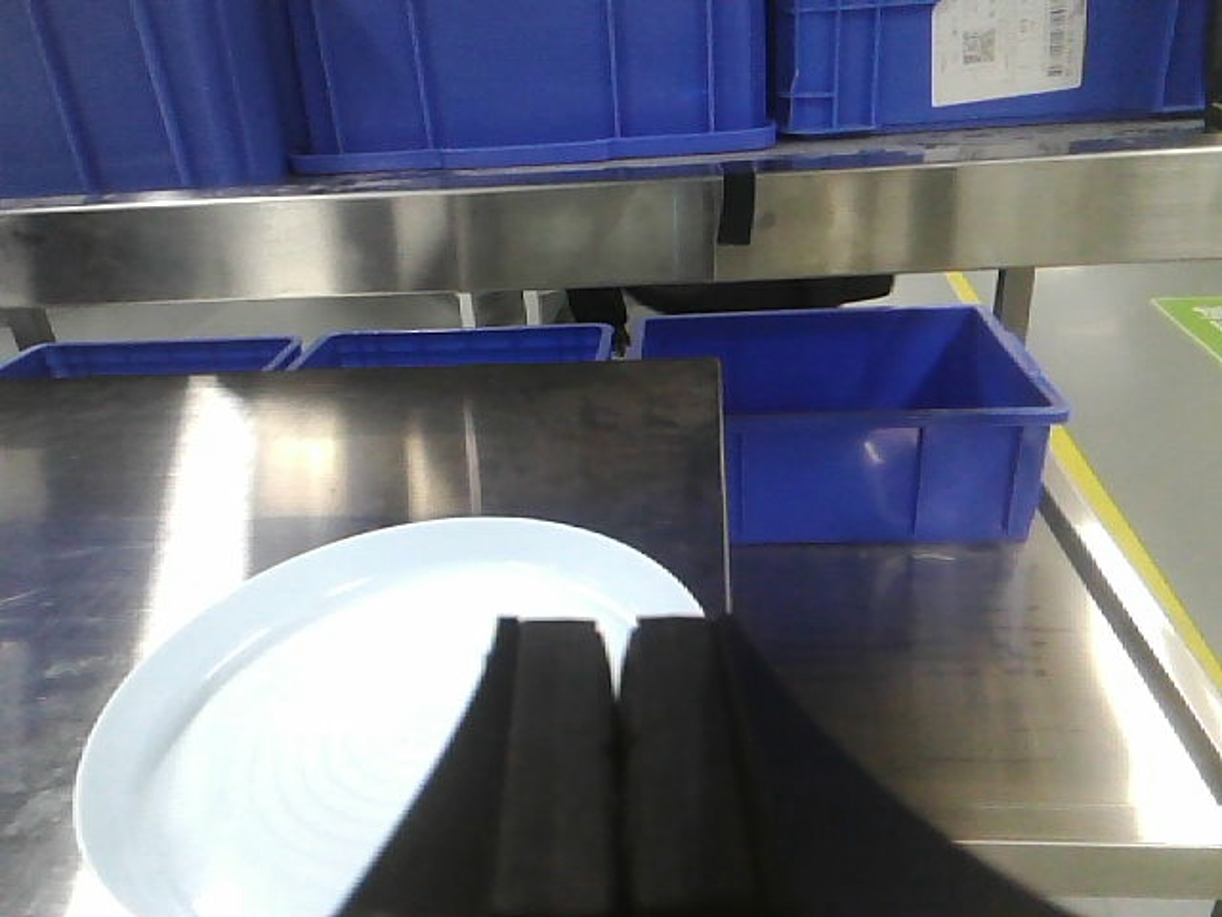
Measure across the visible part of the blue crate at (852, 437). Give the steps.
True size: about 29.1 cm
Opposite edges: (850, 308), (854, 541)
Apparent size = sqrt((854 - 850)^2 + (541 - 308)^2) = 233 px
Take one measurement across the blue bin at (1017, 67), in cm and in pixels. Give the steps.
True size: about 28.6 cm
Opposite edges: (776, 67), (1203, 67)
Apparent size = 1203 - 776 = 427 px
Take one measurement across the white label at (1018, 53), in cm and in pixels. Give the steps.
True size: about 10.1 cm
Opposite edges: (932, 53), (1083, 53)
Apparent size = 1083 - 932 = 151 px
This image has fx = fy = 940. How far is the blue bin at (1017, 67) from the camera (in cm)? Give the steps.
Depth = focal length * true size / apparent size = 940 * 28.6 / 427 = 63.0 cm
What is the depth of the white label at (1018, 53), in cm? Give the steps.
Depth = focal length * true size / apparent size = 940 * 10.1 / 151 = 62.9 cm
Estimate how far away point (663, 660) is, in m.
0.102
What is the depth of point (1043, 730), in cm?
86.4
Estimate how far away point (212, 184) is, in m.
0.619
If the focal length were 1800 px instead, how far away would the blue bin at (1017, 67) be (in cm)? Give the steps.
Depth = focal length * true size / apparent size = 1800 * 28.6 / 427 = 120.6 cm
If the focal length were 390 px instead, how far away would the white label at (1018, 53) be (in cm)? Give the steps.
Depth = focal length * true size / apparent size = 390 * 10.1 / 151 = 26.1 cm
